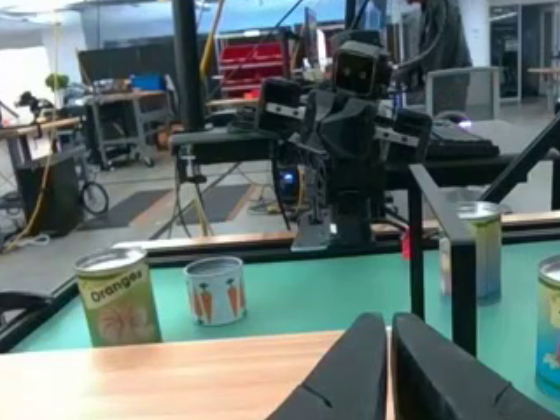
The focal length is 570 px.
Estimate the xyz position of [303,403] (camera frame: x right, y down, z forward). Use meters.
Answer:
(0.003, 0.024, 0.068)

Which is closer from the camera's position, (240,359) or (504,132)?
(240,359)

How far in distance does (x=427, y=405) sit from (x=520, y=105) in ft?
17.002

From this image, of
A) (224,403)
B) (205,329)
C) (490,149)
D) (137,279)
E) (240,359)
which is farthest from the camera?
(490,149)

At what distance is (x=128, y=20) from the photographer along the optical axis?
209.09 inches

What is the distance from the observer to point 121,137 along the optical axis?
5.653 m

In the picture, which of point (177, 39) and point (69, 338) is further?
point (177, 39)

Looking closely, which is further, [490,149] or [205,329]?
[490,149]

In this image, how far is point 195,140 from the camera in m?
1.223

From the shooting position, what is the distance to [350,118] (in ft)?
1.889

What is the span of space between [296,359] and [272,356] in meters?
0.022

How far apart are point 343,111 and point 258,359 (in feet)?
0.889

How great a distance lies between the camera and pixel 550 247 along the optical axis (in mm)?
719

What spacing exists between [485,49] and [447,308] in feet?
14.805

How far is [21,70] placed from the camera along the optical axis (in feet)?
17.033

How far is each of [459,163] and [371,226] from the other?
1.352 ft

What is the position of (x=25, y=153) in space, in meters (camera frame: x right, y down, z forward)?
(-2.107, -0.468, 4.972)

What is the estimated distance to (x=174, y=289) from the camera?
733 mm

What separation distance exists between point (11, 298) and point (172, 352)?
322 mm

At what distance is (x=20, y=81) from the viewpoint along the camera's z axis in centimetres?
520.0

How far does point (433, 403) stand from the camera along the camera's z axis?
71 mm

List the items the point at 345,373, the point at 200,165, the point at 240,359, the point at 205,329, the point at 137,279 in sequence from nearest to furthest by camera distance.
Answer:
the point at 345,373 → the point at 240,359 → the point at 137,279 → the point at 205,329 → the point at 200,165

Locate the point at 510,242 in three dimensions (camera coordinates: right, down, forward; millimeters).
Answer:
(318, 44, 753)
